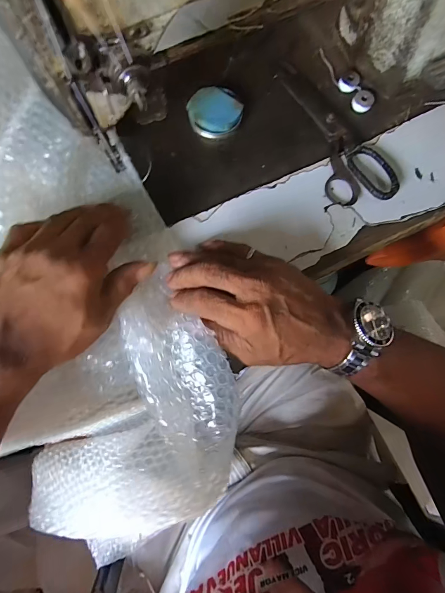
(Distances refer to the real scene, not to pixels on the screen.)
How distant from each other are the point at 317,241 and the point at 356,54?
21.8 cm

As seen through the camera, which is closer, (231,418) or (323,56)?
(231,418)

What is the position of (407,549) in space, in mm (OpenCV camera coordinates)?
(153, 210, 272)

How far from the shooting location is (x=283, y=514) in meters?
0.35

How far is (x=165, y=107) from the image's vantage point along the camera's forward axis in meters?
0.35

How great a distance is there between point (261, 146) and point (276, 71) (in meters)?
0.09

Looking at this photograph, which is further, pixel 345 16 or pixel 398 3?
pixel 345 16

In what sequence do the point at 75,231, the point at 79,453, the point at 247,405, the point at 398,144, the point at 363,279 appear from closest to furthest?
the point at 75,231, the point at 398,144, the point at 79,453, the point at 247,405, the point at 363,279

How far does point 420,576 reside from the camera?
238mm

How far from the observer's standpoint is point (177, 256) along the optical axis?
0.995ft

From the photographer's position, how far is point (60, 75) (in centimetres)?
19.8

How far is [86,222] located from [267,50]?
0.28m

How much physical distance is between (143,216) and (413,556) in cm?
37.1

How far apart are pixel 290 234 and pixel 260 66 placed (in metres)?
0.20

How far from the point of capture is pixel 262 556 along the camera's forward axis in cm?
32.0

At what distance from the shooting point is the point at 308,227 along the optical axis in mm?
328

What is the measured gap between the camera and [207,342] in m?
0.28

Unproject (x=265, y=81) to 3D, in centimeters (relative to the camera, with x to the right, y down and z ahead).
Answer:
(4.7, -23.6, 36.0)

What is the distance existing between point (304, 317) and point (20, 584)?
0.92 m

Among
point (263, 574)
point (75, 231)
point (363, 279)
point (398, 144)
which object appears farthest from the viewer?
point (363, 279)

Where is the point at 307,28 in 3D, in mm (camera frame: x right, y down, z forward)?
(97, -306, 375)

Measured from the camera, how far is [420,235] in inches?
15.97
